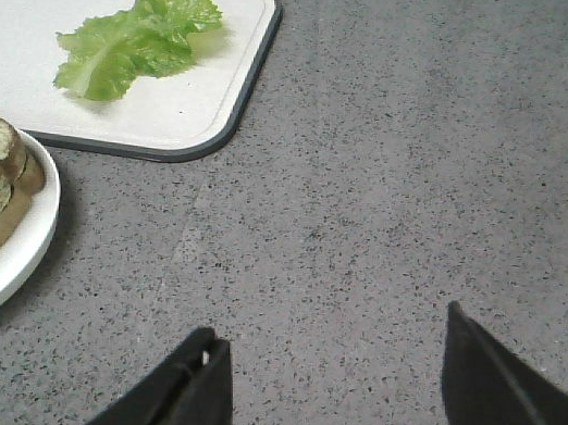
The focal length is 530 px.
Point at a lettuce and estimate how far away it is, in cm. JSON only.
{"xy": [132, 44], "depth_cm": 43.4}
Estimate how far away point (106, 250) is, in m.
0.329
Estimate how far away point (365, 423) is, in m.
0.269
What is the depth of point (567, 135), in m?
0.414
